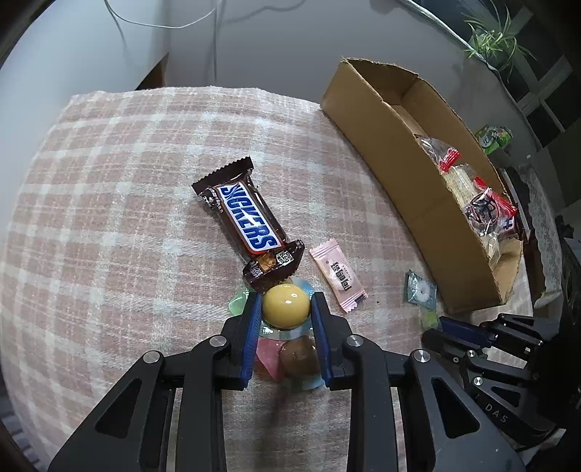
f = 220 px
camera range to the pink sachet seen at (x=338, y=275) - 14.1cm
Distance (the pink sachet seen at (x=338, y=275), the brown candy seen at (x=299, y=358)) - 5.9cm
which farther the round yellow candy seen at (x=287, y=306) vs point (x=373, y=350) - the round yellow candy seen at (x=287, y=306)
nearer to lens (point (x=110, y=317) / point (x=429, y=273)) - point (x=110, y=317)
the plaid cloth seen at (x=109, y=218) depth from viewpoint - 11.7cm
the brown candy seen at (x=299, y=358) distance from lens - 11.0cm
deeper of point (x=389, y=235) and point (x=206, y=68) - point (x=206, y=68)
